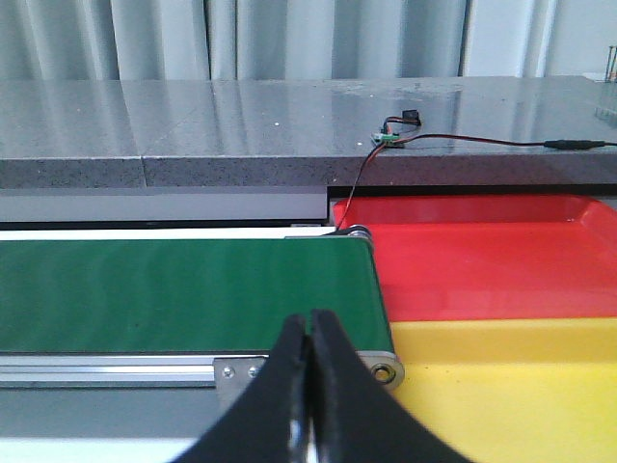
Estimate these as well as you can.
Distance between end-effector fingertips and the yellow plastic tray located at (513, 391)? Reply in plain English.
Around 28.6 centimetres to the yellow plastic tray located at (513, 391).
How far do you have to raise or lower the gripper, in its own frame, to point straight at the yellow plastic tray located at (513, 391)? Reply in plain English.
The TCP, moving up or down in the tool frame to center on the yellow plastic tray located at (513, 391), needs to go 16.5 centimetres down.
